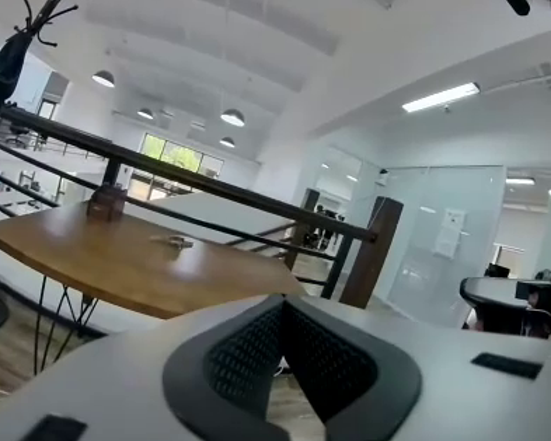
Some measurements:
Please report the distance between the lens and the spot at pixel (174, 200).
8.1 feet
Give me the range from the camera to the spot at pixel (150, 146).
19.7 feet
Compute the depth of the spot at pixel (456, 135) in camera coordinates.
8.3 feet
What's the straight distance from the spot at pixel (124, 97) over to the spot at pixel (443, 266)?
30.1 feet
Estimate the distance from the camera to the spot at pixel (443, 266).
8.5 feet
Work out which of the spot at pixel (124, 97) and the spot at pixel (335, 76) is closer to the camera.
the spot at pixel (335, 76)
